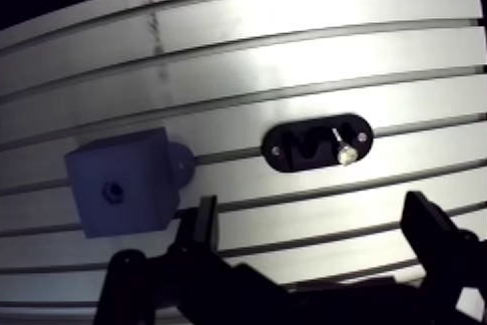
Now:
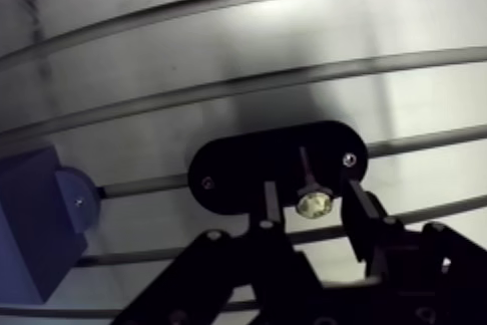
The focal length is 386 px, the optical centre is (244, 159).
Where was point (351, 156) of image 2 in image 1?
[363, 135]
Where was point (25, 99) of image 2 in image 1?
[144, 93]
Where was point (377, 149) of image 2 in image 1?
[378, 132]
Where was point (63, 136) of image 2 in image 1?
[171, 121]
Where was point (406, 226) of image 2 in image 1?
[398, 185]
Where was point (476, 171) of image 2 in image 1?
[442, 148]
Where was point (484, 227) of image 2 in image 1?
[451, 188]
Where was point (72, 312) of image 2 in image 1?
hidden
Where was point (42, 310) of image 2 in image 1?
hidden
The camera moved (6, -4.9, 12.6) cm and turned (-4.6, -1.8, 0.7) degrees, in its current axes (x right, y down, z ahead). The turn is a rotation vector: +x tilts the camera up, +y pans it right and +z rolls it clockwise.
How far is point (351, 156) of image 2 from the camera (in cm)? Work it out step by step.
In image 1: (363, 135)
Lens distortion: small
With the camera's turn undone = (363, 135) rotated by (4.6, 1.8, -0.7) degrees = (377, 102)
Disparity in y = 102 - 156 = -54 px
Pixels from centre = 102 - 159 = -57 px
Depth = (focal length · move down - pixels from centre · move ahead) / disparity = (386 · (-4.9) - (-57) · 12.6) / (-54) = (-1891.4 - (-718.2)) / (-54) = -1173.2 / (-54) = 21.7 cm
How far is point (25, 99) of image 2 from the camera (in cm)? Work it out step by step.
In image 1: (144, 93)
Lens distortion: too large to triangulate
Depth by eye ≈ 22.0 cm
